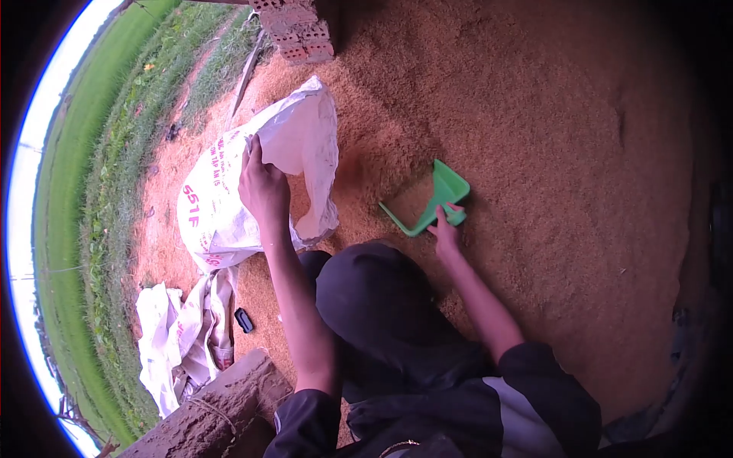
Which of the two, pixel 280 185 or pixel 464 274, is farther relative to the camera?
pixel 464 274

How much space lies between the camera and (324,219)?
1.729 feet

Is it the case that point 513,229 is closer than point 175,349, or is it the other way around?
point 513,229

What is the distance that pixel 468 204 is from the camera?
72.6 cm

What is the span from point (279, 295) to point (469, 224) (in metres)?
0.605

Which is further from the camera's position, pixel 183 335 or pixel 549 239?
pixel 183 335

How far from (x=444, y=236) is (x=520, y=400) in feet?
1.310

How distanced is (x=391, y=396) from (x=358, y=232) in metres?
0.556

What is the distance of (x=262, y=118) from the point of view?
504 millimetres

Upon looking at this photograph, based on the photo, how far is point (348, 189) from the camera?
74.9 cm

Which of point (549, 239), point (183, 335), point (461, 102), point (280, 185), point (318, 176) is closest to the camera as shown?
point (280, 185)

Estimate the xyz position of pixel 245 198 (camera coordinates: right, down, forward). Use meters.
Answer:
(-0.186, -0.055, 0.321)

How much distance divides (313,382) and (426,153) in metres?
0.688

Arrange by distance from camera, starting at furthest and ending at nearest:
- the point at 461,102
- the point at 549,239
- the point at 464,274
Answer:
the point at 461,102 → the point at 549,239 → the point at 464,274

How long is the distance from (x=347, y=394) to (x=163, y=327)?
55.44 inches

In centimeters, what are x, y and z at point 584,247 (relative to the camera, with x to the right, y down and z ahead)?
(79.5, 4.9, 58.0)

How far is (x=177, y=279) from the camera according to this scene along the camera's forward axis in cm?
108.6

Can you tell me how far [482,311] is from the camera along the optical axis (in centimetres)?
41.0

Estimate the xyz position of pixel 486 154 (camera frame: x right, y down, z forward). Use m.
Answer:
(0.424, -0.287, 0.724)

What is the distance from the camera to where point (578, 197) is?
59.2cm

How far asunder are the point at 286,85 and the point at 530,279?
1078mm

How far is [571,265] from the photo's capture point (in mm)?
605

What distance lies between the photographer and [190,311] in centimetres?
93.9
